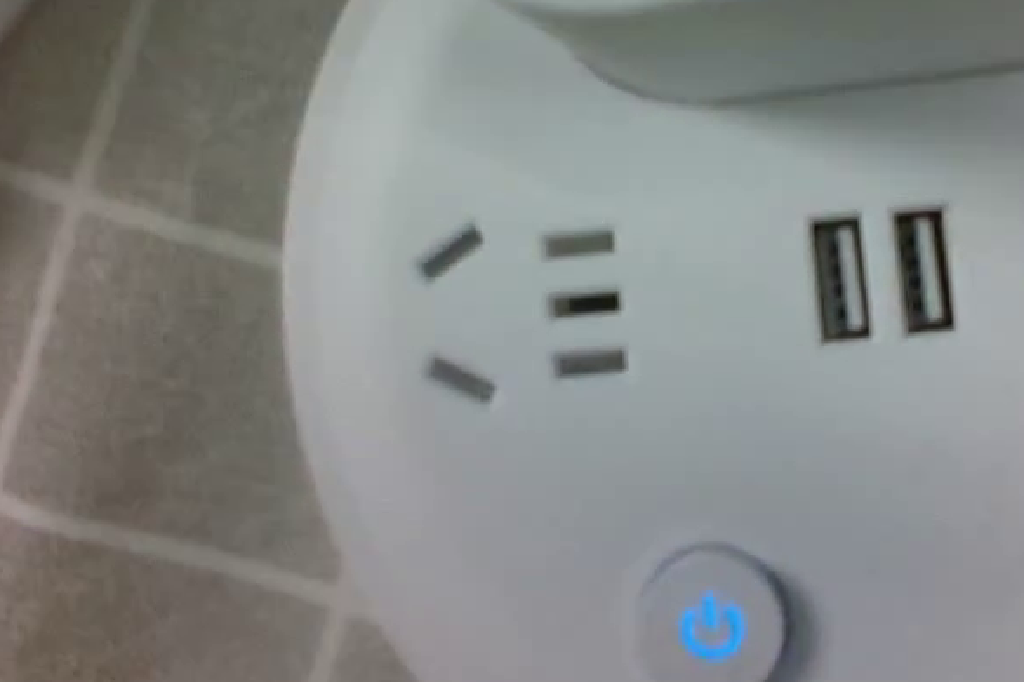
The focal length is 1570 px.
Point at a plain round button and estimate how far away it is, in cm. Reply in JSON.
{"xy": [706, 620], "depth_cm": 16.1}
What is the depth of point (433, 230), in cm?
16.8
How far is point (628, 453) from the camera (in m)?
0.164
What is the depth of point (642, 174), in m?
0.164
